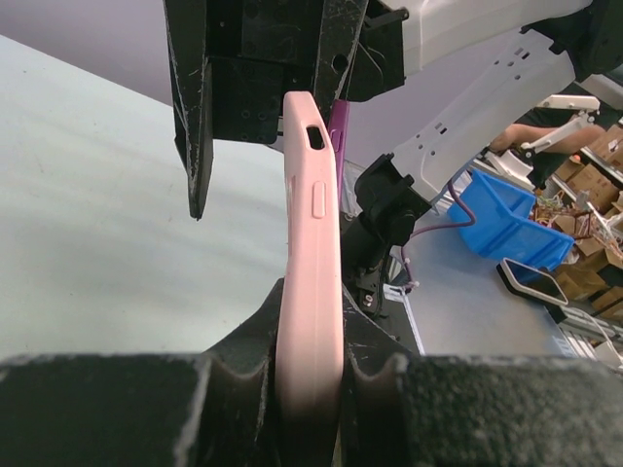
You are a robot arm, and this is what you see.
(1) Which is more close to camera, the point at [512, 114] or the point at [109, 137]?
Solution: the point at [512, 114]
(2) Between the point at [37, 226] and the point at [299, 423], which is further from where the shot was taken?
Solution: the point at [37, 226]
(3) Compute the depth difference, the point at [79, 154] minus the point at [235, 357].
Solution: approximately 0.366 meters
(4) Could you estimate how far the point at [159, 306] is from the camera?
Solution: approximately 0.347 meters
